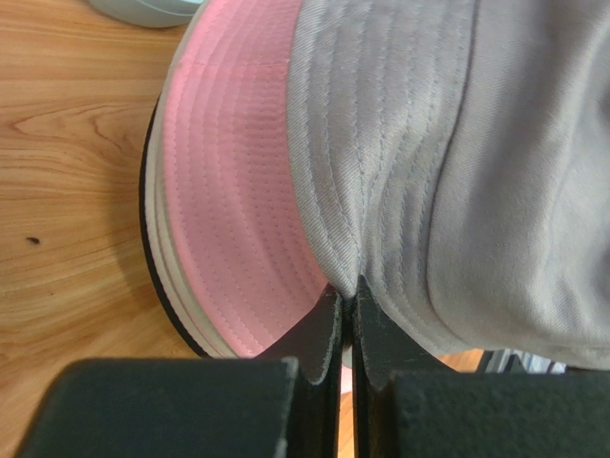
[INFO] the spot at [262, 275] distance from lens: 160 mm.
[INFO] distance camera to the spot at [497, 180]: 122 mm.
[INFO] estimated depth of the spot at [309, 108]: 126 mm.
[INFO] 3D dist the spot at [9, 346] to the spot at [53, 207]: 72 mm.
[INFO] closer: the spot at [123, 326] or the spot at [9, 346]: The spot at [9, 346].
